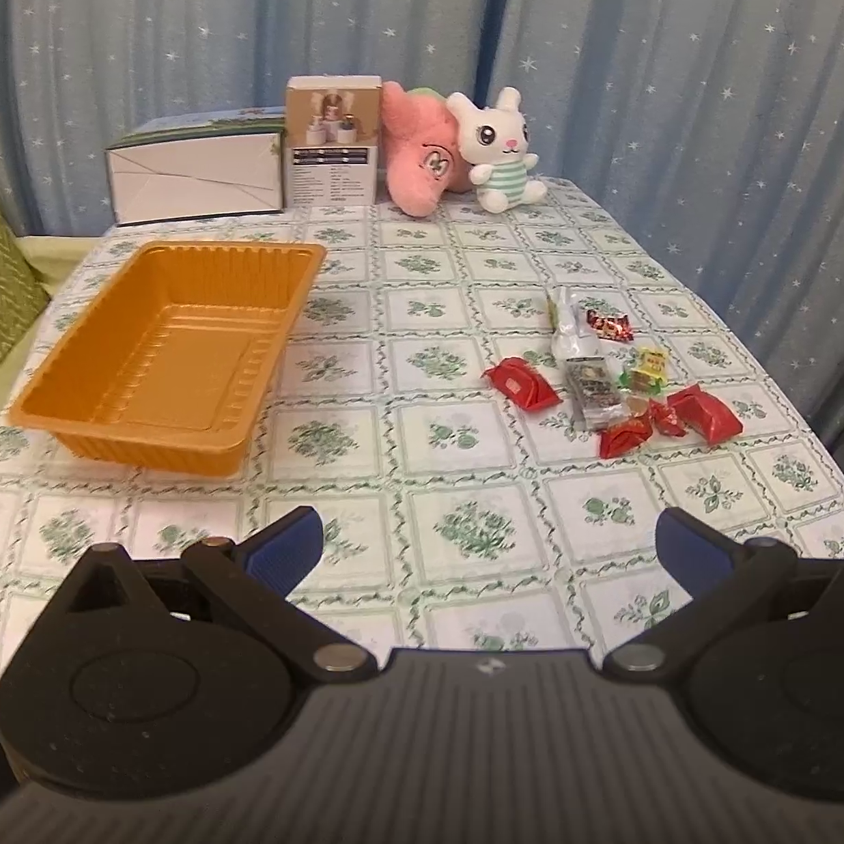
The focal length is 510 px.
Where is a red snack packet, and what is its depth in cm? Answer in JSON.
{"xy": [513, 377], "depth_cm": 43.1}
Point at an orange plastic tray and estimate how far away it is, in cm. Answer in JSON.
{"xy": [160, 373], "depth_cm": 39.2}
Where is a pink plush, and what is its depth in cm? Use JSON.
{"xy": [426, 164], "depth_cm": 67.9}
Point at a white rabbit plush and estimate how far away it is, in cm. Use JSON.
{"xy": [494, 133], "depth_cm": 65.8}
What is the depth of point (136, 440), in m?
0.26
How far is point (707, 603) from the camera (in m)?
0.07
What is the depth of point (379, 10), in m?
0.73
